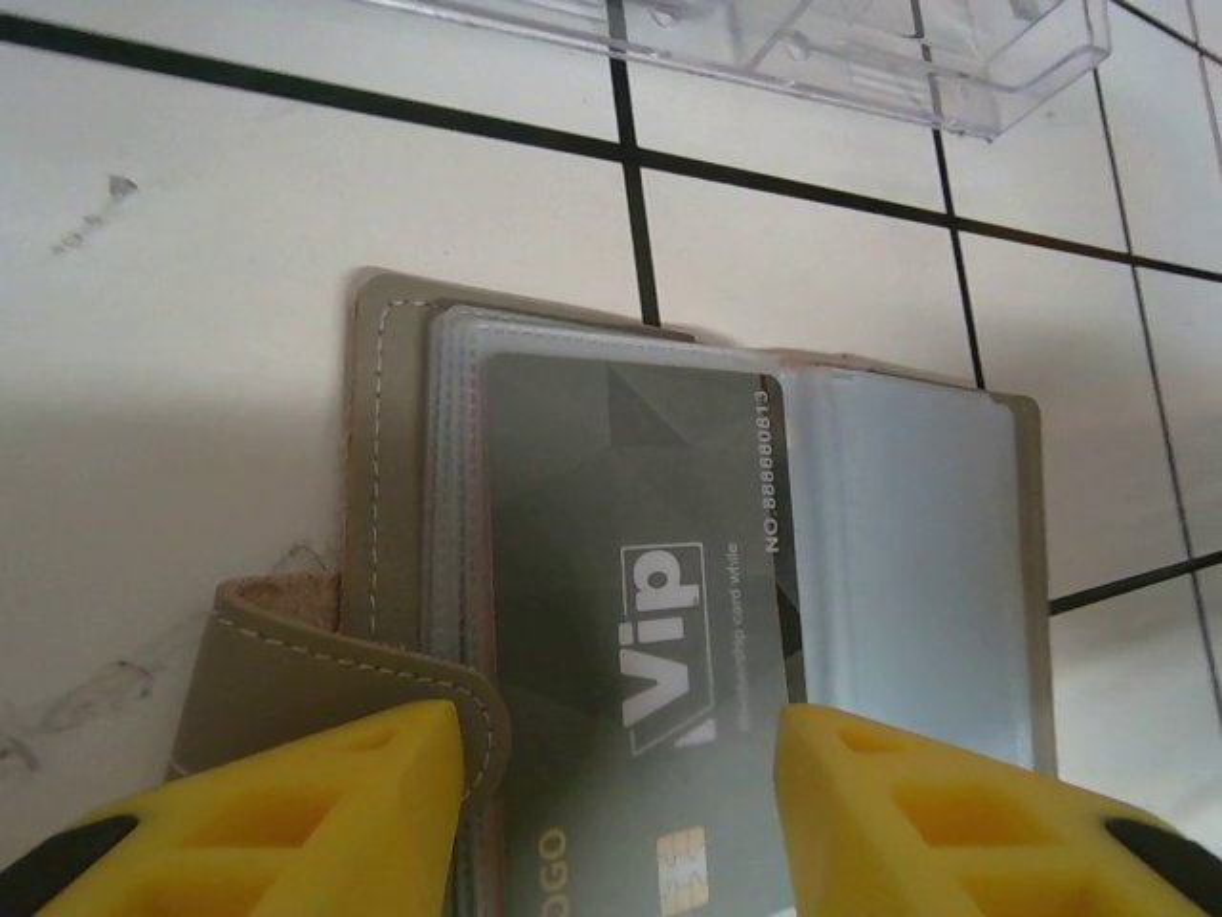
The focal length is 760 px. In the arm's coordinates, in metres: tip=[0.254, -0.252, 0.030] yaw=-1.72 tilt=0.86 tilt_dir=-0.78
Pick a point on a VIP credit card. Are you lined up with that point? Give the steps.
VIP credit card: at (632, 554)
Going straight down, the gripper lands at: (571, 727)
Gap right in the picture ≈ 0.010 m
Gap up in the picture ≈ 0.024 m
Picture right, in the arm's axes = (cos(yaw), sin(yaw)) = (cos(-1.72), sin(-1.72)) = (-0.149, -0.989)
Picture up, in the arm's axes = (-sin(yaw), cos(yaw)) = (0.989, -0.149)
Move = gap right × picture right + gap up × picture up = 0.010 × (-0.149, -0.989) + 0.024 × (0.989, -0.149) = (0.022, -0.013) m
Target = tip + move = (0.254, -0.252) + (0.022, -0.013) = (0.276, -0.265) m
Length of the move = √(0.022² + (-0.013)²) = 0.026 m
Lined up (within 0.02 m)? 0.026 ≥ 0.02, so no
